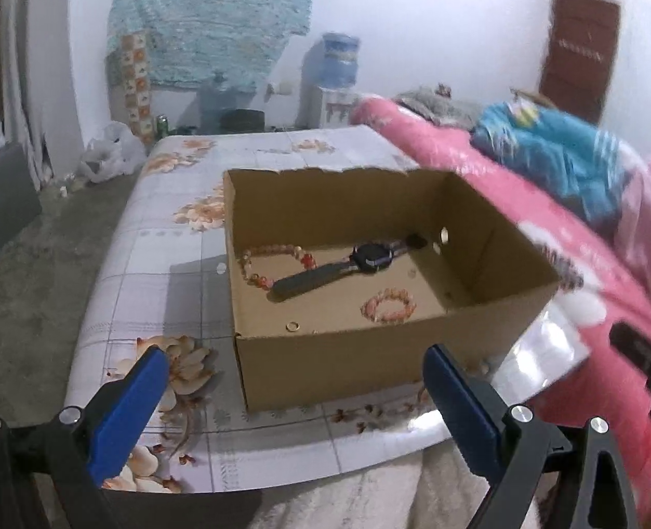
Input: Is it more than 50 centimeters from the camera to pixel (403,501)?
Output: No.
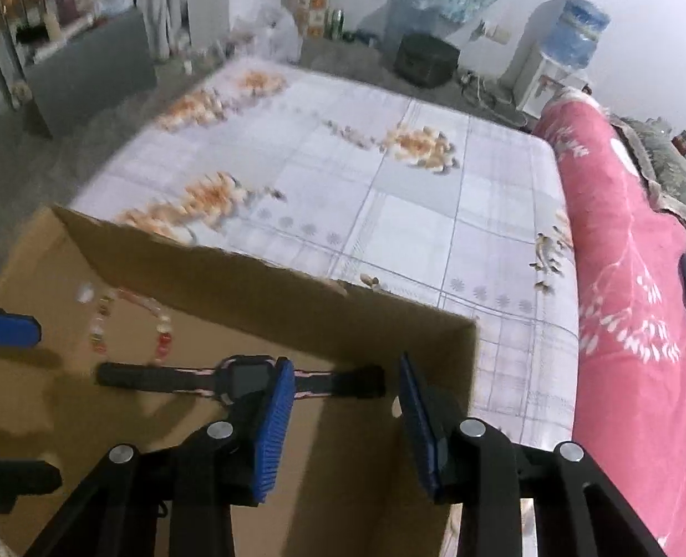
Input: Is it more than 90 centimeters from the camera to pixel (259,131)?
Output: No.
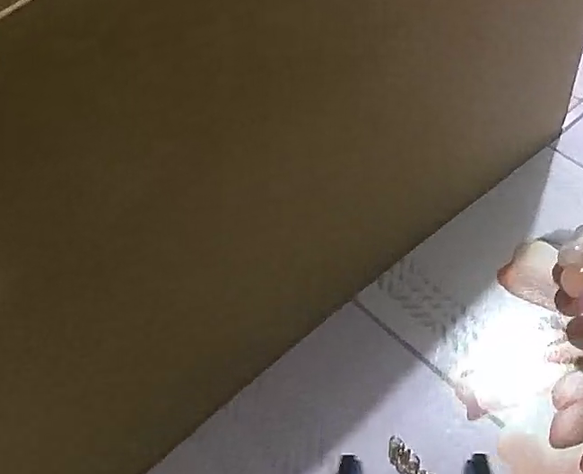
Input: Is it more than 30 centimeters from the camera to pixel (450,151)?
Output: No.
